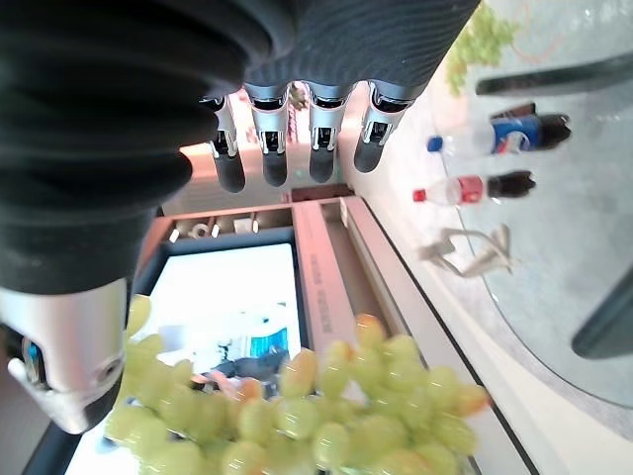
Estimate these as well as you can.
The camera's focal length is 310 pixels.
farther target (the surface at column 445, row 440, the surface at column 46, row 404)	the surface at column 445, row 440
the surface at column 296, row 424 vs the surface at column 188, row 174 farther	the surface at column 296, row 424
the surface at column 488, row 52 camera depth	0.655 metres
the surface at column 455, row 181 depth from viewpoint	0.602 metres
